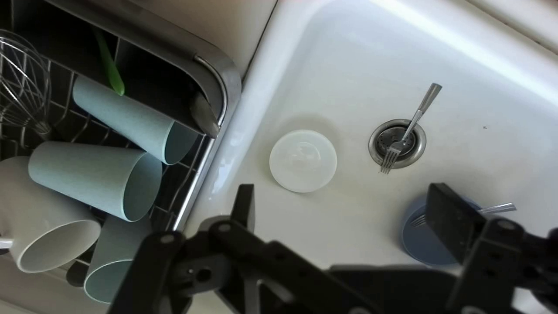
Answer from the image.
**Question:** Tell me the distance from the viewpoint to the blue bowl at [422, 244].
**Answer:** Roughly 68.8 cm from the viewpoint.

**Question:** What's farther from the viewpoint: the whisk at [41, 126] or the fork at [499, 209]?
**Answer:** The fork sits farther back.

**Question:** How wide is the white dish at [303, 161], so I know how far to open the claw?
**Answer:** Approximately 13.8 cm.

